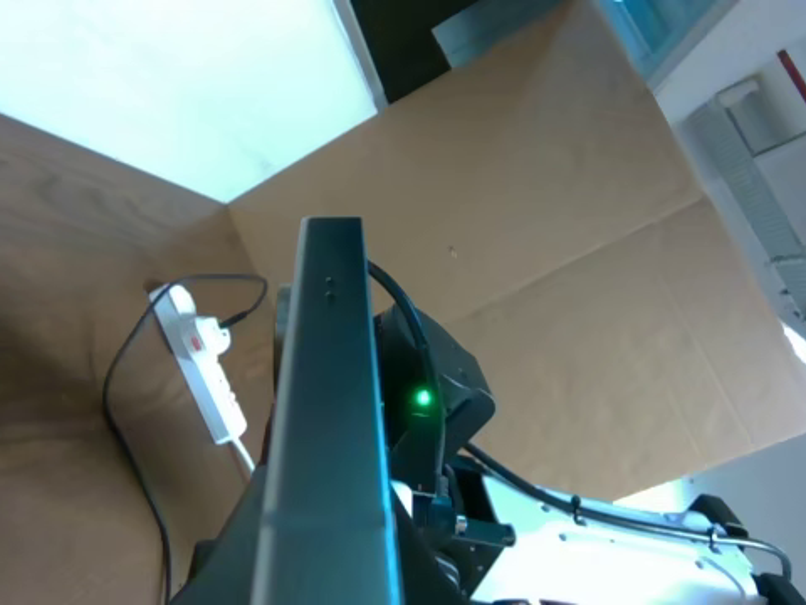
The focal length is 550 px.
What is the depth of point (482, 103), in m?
1.011
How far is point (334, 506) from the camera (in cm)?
6.8
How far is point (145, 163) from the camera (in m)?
0.824
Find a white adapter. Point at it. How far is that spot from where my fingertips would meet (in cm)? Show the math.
Where the fingertips would meet: at (330, 496), depth ~ 9.5 cm
White adapter: at (198, 341), depth ~ 65.9 cm
Ahead = object depth - fingertip depth = 65.9 - 9.5 = 56.4 cm
Right of the fingertips ~ -16.4 cm
Down from the fingertips ~ 1.3 cm
Total distance = sqrt(ahead**2 + right**2 + down**2) = sqrt(56.4**2 + (-16.4)**2 + 1.3**2) = 58.8 cm
